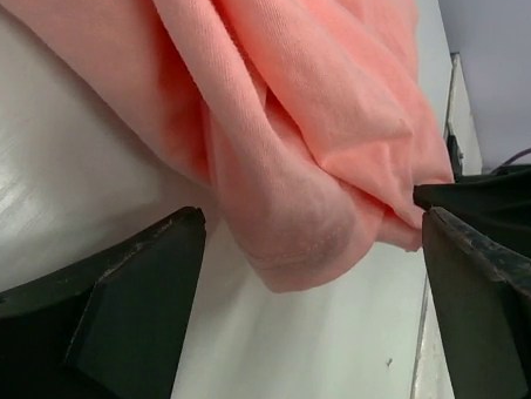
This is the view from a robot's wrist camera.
Forward gap along the approach axis between gripper tips and the cloth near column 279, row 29, in millimetres?
Answer: 39 mm
In which direction and by how much should the end effector translate sideways to align with the cloth, in millimetres?
Answer: left: 10 mm
